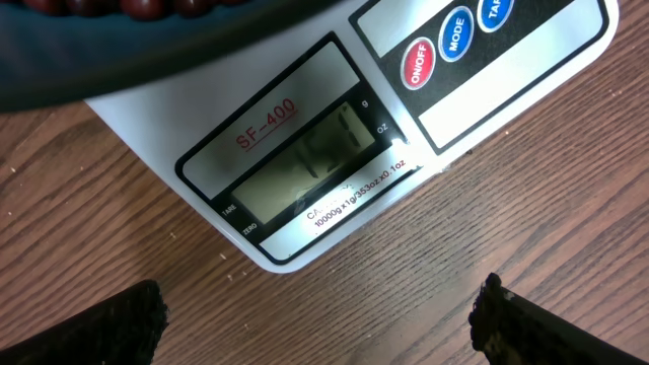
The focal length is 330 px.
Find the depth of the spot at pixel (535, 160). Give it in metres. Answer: 0.136 m
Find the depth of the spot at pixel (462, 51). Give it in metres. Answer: 0.105 m
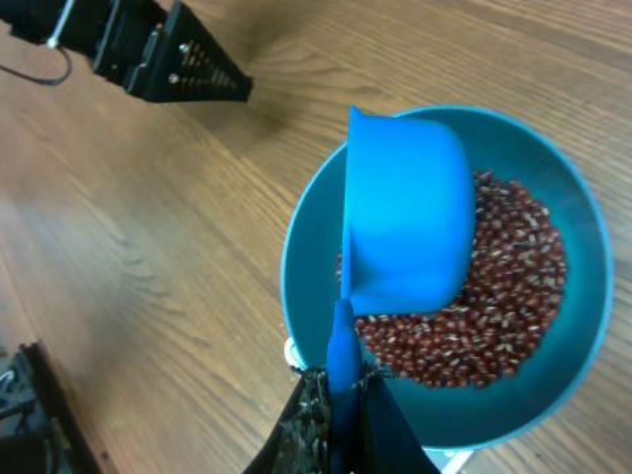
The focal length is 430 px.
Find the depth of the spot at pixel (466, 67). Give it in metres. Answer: 0.313 m
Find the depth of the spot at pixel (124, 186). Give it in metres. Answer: 0.536 m
